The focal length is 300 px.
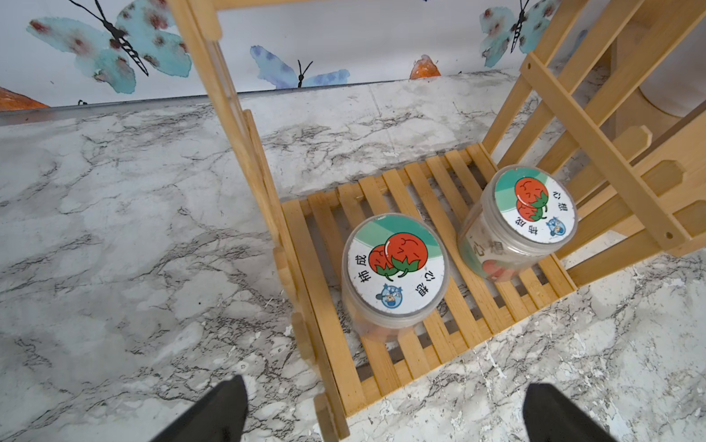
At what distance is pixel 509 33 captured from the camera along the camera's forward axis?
1.547 feet

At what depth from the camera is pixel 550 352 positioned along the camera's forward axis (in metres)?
0.303

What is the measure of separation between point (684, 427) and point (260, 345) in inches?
17.34

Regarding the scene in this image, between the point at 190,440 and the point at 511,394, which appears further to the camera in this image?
the point at 511,394

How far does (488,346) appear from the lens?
0.304 meters

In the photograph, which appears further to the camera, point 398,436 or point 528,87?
point 528,87

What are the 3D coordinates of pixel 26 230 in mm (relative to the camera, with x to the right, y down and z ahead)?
(-326, 9, 341)

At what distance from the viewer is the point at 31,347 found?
293mm

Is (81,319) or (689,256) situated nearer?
(81,319)

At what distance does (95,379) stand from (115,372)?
15 mm

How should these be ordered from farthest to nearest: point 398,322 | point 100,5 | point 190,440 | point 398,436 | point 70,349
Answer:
point 100,5 → point 70,349 → point 398,436 → point 398,322 → point 190,440

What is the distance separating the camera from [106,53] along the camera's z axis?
387 mm

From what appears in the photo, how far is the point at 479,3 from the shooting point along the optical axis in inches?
16.78

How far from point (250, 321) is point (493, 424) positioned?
253mm

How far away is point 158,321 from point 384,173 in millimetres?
273

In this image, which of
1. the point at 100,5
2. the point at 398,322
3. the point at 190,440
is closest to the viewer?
the point at 190,440

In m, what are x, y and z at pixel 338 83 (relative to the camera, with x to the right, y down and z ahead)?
(-0.019, -0.199, 0.474)

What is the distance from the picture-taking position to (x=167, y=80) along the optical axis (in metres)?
0.426

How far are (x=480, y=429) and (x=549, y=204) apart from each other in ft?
0.679

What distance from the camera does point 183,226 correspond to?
0.348m

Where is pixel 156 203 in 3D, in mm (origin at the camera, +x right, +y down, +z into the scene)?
(-215, -18, 359)

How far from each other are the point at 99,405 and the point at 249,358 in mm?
119

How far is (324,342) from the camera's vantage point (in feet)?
0.933
